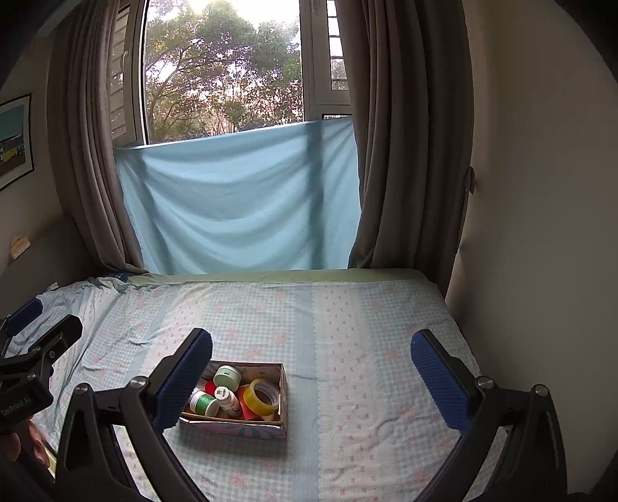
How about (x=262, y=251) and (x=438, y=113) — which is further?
(x=262, y=251)

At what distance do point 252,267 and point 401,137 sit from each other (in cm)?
97.5

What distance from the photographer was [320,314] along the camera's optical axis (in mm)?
820

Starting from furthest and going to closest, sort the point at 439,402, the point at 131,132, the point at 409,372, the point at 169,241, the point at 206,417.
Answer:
the point at 169,241 → the point at 131,132 → the point at 409,372 → the point at 206,417 → the point at 439,402

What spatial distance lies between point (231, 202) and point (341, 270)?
0.614m

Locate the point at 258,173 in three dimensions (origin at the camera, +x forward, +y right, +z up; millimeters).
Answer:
(1009, -231, 417)

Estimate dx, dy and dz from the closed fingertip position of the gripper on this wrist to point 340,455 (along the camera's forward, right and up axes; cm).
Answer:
(29.7, 7.2, -41.9)

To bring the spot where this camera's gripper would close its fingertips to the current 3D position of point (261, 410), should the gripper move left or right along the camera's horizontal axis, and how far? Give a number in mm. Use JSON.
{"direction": "left", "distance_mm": 117}

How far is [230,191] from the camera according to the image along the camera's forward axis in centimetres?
105.1

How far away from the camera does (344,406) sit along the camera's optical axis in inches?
21.46

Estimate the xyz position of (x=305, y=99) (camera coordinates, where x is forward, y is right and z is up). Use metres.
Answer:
(0.836, -0.016, 0.713)

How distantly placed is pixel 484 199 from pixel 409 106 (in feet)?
1.473

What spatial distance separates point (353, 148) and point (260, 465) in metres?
1.174

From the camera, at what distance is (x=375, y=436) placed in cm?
46.2

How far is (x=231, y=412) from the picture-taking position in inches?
19.81

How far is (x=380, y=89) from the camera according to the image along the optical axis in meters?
0.603

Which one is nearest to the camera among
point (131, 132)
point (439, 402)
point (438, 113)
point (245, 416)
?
point (439, 402)

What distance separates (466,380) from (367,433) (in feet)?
1.832

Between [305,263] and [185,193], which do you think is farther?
[305,263]

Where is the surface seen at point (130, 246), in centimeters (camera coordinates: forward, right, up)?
(108.1, -103.1, 10.5)

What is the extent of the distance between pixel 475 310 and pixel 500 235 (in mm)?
338

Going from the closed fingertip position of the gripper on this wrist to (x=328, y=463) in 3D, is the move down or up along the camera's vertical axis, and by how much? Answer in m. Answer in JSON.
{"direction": "down", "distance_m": 0.432}

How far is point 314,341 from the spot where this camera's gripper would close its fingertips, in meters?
0.636

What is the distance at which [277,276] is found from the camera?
1.008m

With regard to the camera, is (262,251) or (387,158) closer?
(387,158)

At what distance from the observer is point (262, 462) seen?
0.413 m

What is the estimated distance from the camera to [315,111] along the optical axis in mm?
869
